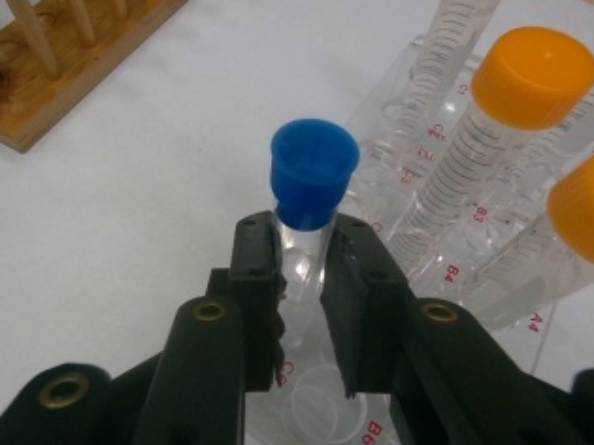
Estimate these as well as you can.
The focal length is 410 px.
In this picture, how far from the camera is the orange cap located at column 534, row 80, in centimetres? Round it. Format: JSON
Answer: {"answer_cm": 8}
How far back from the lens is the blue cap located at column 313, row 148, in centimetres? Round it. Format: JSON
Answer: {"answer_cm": 6}
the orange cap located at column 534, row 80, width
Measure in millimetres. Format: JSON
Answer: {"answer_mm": 20}
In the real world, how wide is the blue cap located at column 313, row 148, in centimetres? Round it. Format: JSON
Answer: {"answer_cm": 1}
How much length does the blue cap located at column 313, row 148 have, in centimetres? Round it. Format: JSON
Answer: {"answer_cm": 2}
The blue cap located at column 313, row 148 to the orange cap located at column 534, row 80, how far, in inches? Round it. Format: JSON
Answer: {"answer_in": 2}
